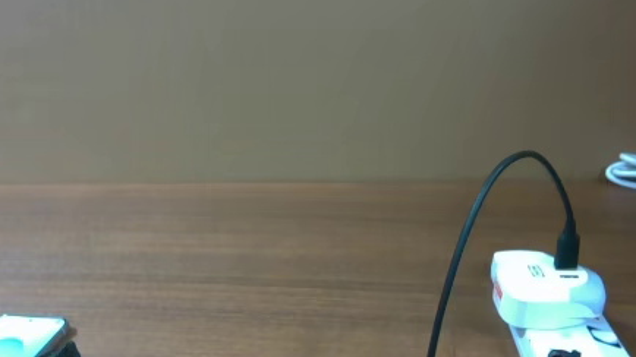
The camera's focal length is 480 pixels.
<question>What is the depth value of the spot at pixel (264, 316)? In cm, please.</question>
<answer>I'd say 39.1 centimetres.</answer>
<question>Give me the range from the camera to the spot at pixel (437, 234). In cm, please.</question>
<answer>Roughly 50.2 centimetres.</answer>
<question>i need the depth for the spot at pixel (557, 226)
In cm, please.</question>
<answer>About 50.7 centimetres.</answer>
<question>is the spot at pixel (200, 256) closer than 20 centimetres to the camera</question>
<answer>no</answer>
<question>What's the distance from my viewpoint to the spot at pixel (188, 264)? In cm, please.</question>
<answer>About 47.0 centimetres.</answer>
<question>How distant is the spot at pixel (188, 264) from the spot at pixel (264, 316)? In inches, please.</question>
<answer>Around 4.7 inches, point to point.</answer>
